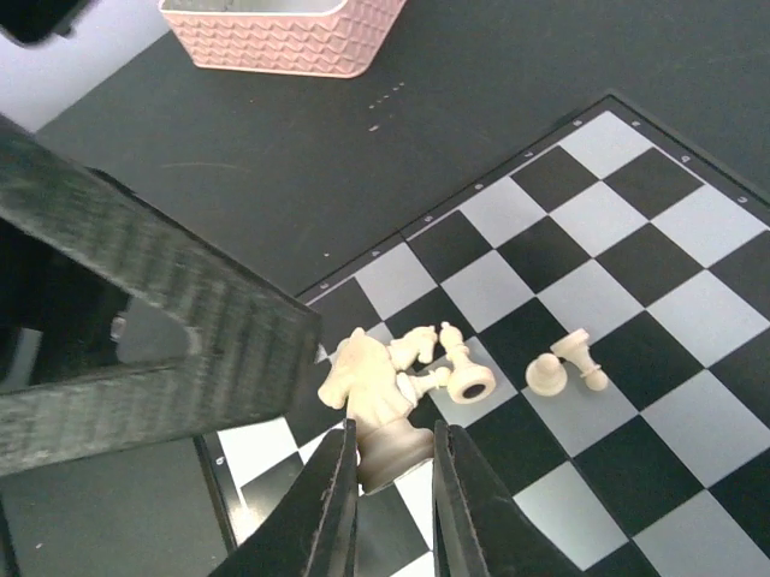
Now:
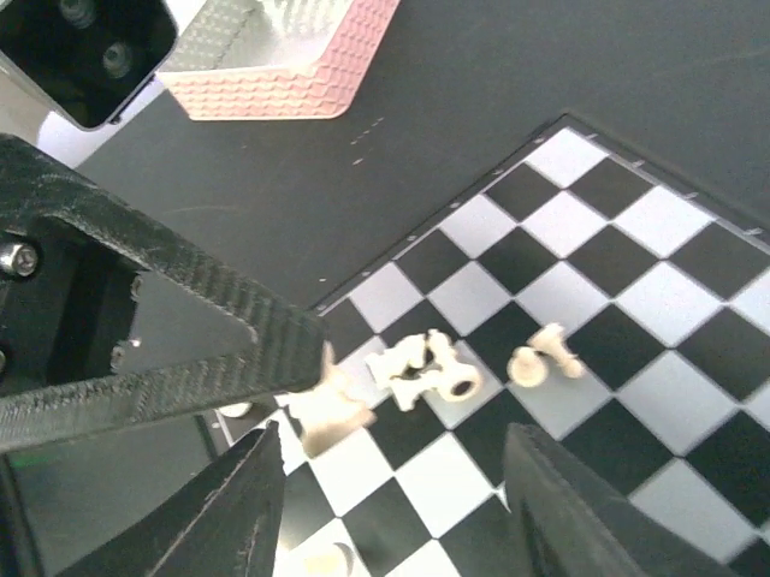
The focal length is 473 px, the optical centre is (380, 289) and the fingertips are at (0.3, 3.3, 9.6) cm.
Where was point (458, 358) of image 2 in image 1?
[471, 356]
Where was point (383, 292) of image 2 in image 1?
[393, 275]
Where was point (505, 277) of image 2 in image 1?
[529, 271]
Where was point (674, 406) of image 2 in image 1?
[707, 432]
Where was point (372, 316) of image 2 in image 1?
[379, 301]
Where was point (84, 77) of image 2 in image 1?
out of view
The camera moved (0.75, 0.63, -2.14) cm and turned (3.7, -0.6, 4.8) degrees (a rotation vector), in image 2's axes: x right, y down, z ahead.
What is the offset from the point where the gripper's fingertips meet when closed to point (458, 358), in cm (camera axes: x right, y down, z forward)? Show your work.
Same point in image 1: (471, 356)
Lens distortion: small
Without the rotation = (471, 356) rotated by (-3.7, 0.6, -4.8) degrees = (484, 379)
Shift in x = 484 - 458 = 26 px
Pixels from centre = 484 - 380 = 104 px
Depth = (focal length · move right - pixels from centre · move ahead) / shift = (473 · 0.75 - 104 · (-2.14)) / 26 = (354.75 - (-222.56)) / 26 = 577.31 / 26 = 22.2 cm
Right of the camera = (x - centre x) · depth / focal length = (458 - 380) · 22.2 / 473 = 3.7 cm
Down from the camera = (y - centre y) · depth / focal length = (358 - 289) · 22.2 / 473 = 3.2 cm
From the fingertips = (right, down, depth) - fingertips = (3.7, 3.2, 22.2) - (0.3, 3.3, 9.6) = (3.4, -0.1, 12.6) cm
Between the fingers? no
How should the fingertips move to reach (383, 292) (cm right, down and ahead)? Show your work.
Same point in image 1: (393, 275)
Lens distortion: small
Without the rotation = (393, 275) rotated by (-3.7, 0.6, -4.8) degrees = (398, 304)
Shift in x = 398 - 383 = 15 px
Pixels from centre = 398 - 380 = 18 px
Depth = (focal length · move right - pixels from centre · move ahead) / shift = (473 · 0.75 - 18 · (-2.14)) / 15 = (354.75 - (-38.52)) / 15 = 393.27 / 15 = 26.2 cm
Right of the camera = (x - centre x) · depth / focal length = (383 - 380) · 26.2 / 473 = 0.2 cm
Down from the camera = (y - centre y) · depth / focal length = (292 - 289) · 26.2 / 473 = 0.2 cm
From the fingertips = (right, down, depth) - fingertips = (0.2, 0.2, 26.2) - (0.3, 3.3, 9.6) = (-0.1, -3.1, 16.6) cm
Between the fingers? no
